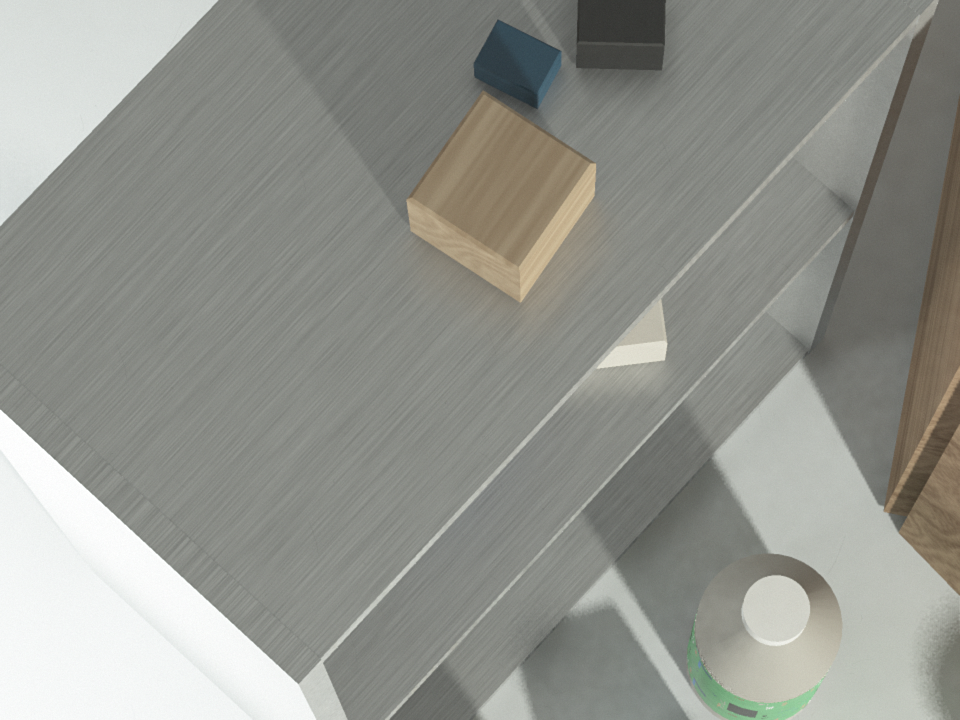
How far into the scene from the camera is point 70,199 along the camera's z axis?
4.335 ft

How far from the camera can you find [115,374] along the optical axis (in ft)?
4.291

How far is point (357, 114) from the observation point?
1326mm

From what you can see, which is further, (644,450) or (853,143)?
(644,450)

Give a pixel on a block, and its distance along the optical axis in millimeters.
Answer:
(517, 64), 1310 millimeters

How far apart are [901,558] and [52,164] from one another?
0.473 metres

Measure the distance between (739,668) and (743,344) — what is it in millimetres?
219

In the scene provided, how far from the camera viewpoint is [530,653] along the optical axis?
184.9cm

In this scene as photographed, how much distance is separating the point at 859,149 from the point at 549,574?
400 millimetres

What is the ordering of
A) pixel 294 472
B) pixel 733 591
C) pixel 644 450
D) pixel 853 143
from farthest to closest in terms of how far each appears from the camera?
pixel 644 450, pixel 733 591, pixel 853 143, pixel 294 472

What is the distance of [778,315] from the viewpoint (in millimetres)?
1867

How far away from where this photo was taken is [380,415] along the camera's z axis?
130.3 cm

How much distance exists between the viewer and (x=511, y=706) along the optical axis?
1.852m

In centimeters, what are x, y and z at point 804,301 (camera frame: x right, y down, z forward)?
(15.6, -2.8, 180.2)

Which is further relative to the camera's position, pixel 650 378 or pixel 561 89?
pixel 650 378

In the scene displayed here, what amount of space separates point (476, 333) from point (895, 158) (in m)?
0.642

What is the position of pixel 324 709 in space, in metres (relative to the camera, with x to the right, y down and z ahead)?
(-0.057, 0.129, 1.383)

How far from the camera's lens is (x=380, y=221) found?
4.324ft
